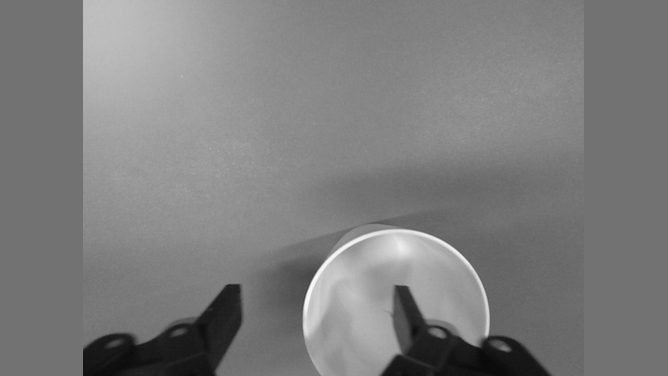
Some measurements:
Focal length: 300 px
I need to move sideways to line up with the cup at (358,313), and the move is 1 inch right.
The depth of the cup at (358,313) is 8 inches.
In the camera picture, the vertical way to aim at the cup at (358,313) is down.
